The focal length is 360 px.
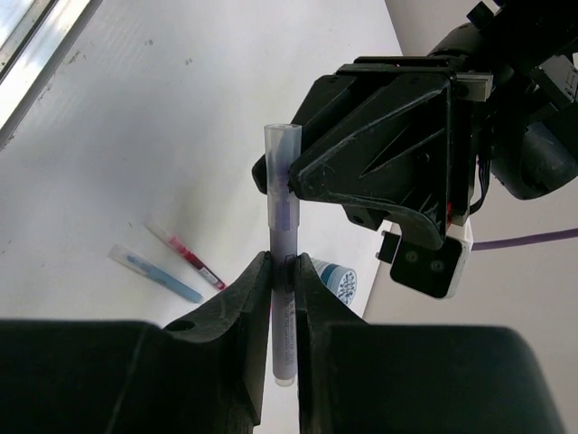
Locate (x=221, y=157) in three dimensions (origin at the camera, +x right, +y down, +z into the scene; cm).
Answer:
(-8.2, -6.2, 38.9)

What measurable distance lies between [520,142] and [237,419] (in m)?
0.226

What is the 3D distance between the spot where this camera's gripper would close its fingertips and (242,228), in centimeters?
29.0

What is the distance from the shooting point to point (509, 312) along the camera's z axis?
645mm

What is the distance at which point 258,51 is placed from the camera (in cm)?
41.0

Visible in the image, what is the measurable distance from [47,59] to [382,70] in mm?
237

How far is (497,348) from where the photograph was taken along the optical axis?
0.034m

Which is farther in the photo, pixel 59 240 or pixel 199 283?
pixel 199 283

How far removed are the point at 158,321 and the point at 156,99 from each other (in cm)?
21.5

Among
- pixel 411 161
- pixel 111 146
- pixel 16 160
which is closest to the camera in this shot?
pixel 411 161

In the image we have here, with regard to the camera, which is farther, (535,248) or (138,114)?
(535,248)

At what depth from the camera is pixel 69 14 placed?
0.841 ft

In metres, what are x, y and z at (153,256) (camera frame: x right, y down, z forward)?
(-0.138, 0.040, 0.340)

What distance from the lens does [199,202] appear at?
37.3 centimetres

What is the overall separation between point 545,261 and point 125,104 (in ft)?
2.374

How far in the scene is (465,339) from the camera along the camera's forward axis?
3.4cm

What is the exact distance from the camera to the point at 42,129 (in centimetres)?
25.3

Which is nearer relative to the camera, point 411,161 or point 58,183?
point 411,161

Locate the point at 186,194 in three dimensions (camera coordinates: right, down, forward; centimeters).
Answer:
(-11.2, -2.0, 35.9)

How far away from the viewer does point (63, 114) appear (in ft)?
0.858

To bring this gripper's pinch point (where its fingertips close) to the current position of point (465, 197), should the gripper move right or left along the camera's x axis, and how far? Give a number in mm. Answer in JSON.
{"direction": "right", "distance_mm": 99}

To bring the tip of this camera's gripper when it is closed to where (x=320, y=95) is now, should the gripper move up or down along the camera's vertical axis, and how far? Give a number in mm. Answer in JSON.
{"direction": "up", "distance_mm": 75}

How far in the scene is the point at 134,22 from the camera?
29.2 cm

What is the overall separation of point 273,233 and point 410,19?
748 mm

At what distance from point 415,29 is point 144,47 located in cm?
62.4

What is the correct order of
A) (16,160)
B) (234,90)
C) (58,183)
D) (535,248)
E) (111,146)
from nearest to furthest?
(16,160)
(58,183)
(111,146)
(234,90)
(535,248)

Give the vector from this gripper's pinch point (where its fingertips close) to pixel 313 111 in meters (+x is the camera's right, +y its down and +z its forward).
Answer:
(0.013, -0.064, 0.004)
